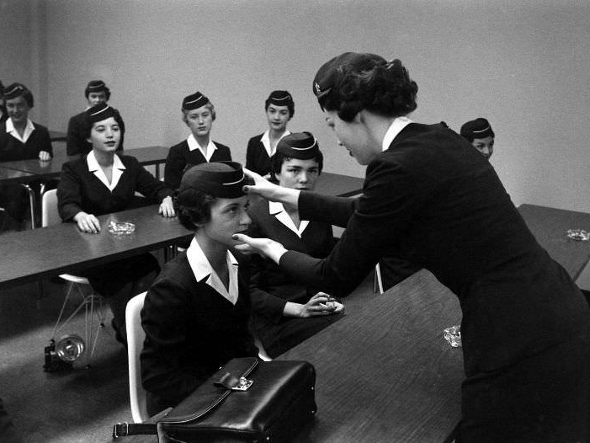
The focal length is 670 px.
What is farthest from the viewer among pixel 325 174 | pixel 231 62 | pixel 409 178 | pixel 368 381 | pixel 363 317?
pixel 231 62

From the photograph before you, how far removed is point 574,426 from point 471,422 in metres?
0.22

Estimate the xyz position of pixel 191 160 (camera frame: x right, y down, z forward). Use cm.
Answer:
(-72, -43, 471)

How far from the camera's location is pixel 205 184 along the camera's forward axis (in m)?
2.18

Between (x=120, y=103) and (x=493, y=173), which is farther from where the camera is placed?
(x=120, y=103)

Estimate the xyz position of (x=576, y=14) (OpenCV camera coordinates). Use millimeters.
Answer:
(1824, -1341, 4333)

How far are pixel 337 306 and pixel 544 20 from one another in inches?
120

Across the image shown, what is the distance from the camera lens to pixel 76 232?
10.5 ft

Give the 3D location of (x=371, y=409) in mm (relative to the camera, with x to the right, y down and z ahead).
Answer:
(173, 426, 1520)

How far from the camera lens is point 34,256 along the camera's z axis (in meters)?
2.77

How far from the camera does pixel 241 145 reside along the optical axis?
6146 mm

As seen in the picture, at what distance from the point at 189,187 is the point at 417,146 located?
0.99 metres

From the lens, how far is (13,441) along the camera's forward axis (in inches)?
107

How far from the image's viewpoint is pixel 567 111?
14.7 feet

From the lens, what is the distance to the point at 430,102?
16.4ft

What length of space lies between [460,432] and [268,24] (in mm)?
4849

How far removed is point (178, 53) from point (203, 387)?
5.52m

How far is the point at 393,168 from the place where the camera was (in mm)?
1392

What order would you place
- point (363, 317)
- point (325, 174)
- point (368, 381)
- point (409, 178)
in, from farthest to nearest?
point (325, 174) → point (363, 317) → point (368, 381) → point (409, 178)

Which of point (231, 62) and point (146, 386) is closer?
point (146, 386)

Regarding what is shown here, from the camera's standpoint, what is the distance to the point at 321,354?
5.89ft

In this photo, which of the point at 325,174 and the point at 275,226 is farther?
the point at 325,174

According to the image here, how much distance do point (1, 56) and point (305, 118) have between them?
3.55 m
